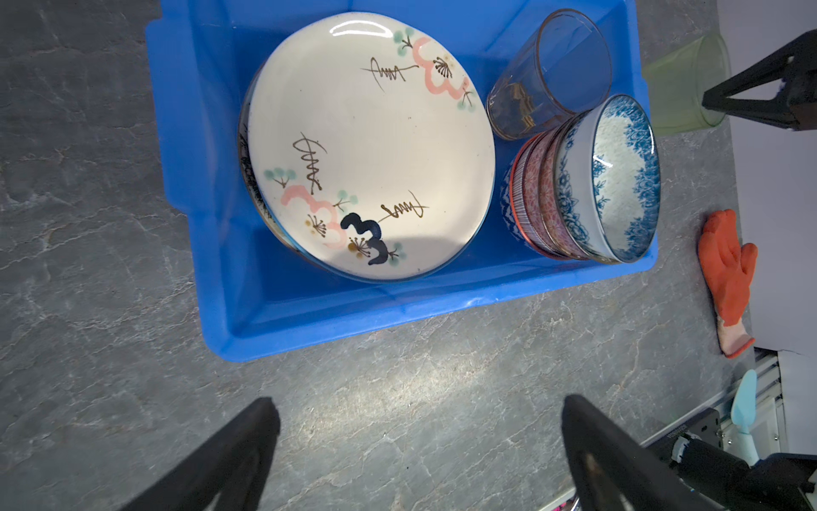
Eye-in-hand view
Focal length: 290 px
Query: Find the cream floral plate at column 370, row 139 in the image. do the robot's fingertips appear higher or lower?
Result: lower
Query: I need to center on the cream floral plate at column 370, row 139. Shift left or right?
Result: left
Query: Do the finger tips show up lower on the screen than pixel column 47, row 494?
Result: no
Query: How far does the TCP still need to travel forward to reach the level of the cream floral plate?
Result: 195 mm
